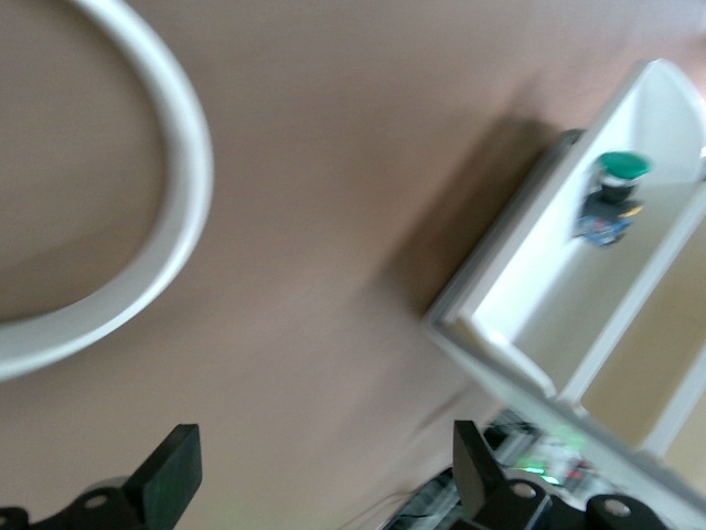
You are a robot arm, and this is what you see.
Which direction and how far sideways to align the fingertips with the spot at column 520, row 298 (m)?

0.170 meters to the right

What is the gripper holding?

Nothing

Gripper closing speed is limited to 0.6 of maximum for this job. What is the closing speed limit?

The gripper closing speed is limited to 0.6 of maximum.

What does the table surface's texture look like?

Plain, smooth and brownish

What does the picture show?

A blurry view past two black gripper fingers shows a brownish surface with a white ring-shaped edge on the left and a white compartmented container on the right holding a small green-topped item.

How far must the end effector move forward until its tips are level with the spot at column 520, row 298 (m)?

approx. 0.257 meters

